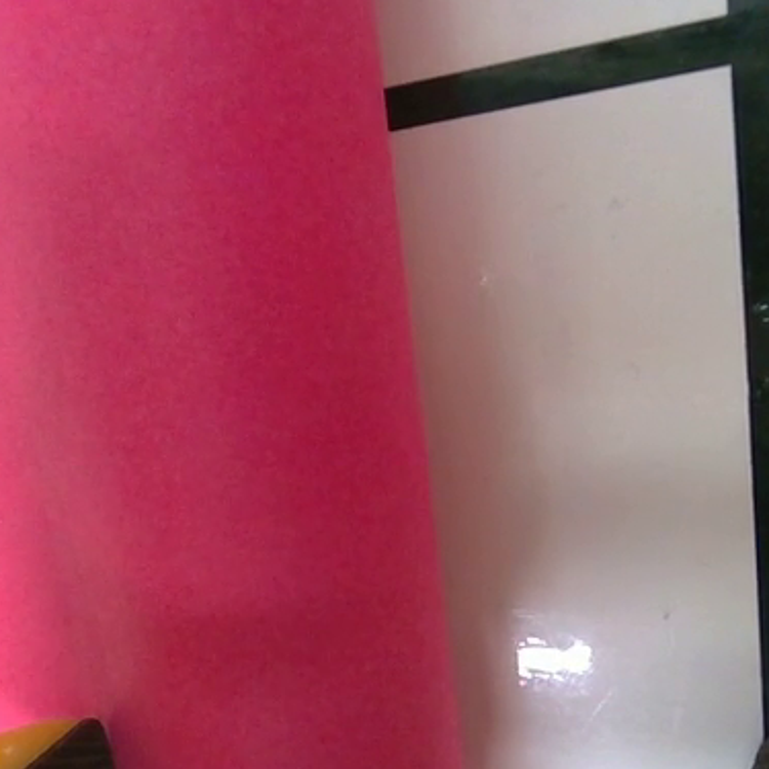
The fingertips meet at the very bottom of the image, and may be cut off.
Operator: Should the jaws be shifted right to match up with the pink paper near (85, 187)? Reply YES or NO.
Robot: NO
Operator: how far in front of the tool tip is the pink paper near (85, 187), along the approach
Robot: Close to 0.6 in.
